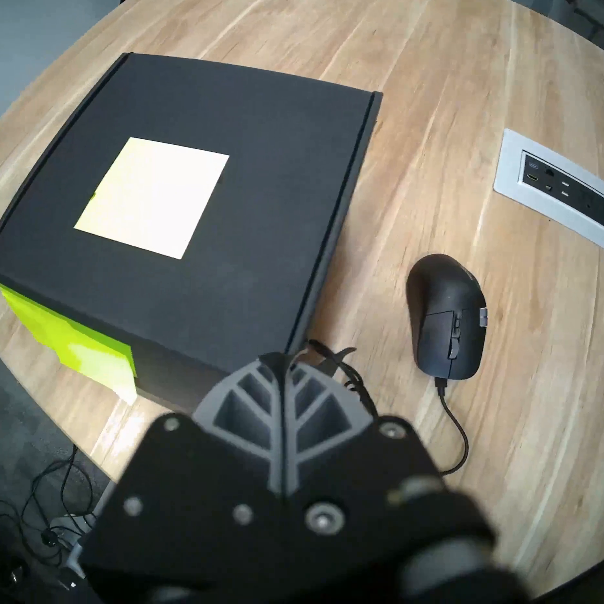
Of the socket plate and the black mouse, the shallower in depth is the black mouse.
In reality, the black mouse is 0.069 m wide.
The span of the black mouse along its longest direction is 0.122 m.
